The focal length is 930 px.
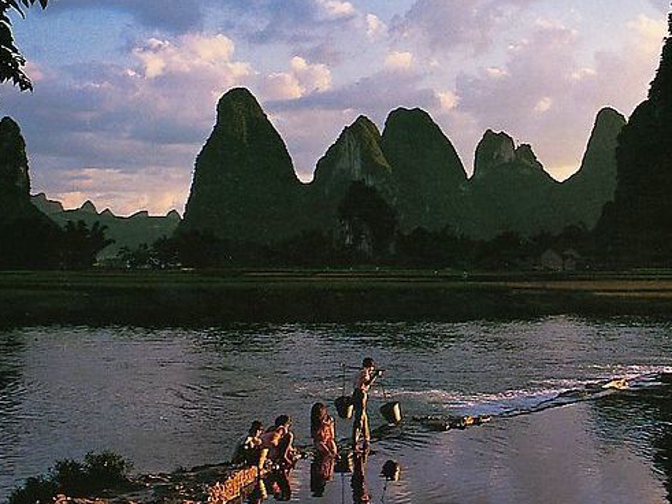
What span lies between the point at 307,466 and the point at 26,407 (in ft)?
32.4

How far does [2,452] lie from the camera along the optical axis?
17829mm

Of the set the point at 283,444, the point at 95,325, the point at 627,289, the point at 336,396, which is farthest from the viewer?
the point at 627,289

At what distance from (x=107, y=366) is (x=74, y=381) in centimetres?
362

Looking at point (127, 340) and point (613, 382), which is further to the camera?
point (127, 340)

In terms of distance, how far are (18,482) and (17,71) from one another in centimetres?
829

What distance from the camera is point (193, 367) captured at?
30.6 meters

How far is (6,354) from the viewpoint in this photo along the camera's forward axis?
115 feet

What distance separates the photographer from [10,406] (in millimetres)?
23384

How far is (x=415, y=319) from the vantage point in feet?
157

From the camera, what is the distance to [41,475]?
50.7ft

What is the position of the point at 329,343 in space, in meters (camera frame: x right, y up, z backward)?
(-0.18, -3.55, -36.99)

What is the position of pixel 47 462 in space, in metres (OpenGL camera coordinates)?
(-4.88, -3.60, -17.01)

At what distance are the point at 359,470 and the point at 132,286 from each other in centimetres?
6963

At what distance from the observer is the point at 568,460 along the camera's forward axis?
1557 cm

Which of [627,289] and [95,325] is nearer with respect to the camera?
[95,325]

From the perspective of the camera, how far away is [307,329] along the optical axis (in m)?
43.1

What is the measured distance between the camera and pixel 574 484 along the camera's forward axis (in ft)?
45.6

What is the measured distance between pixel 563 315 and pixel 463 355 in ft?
61.5

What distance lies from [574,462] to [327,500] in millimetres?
4575

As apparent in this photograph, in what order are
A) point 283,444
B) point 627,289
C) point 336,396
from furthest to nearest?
point 627,289
point 336,396
point 283,444

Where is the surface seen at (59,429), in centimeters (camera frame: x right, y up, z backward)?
(-559, -362, -2027)

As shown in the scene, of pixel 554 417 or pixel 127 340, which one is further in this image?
pixel 127 340
